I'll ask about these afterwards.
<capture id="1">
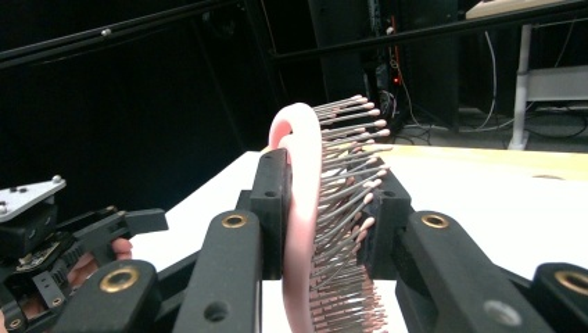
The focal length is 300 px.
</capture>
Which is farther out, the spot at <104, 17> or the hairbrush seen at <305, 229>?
spot at <104, 17>
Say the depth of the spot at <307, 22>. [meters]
1.422
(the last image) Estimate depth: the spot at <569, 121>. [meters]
1.617
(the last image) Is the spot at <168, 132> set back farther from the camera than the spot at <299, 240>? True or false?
True
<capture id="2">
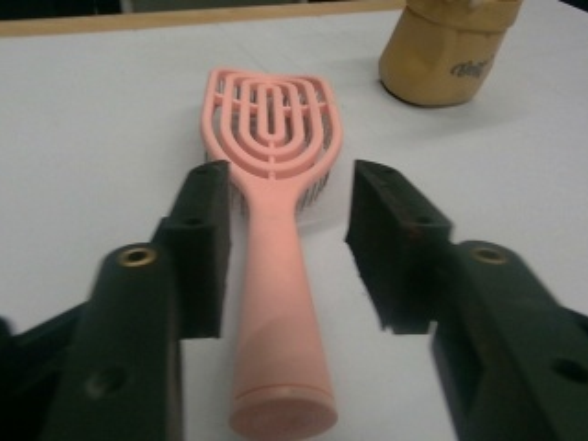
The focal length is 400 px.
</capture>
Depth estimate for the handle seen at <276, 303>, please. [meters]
0.127
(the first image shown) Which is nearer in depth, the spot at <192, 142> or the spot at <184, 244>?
spot at <184, 244>
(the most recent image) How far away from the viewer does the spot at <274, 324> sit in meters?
0.121
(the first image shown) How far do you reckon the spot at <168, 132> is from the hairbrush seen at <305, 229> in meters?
1.316
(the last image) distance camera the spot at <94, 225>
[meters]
0.185
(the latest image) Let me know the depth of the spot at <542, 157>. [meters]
0.288
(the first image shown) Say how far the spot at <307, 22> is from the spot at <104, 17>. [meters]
0.832
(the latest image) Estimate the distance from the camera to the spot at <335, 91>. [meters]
0.319
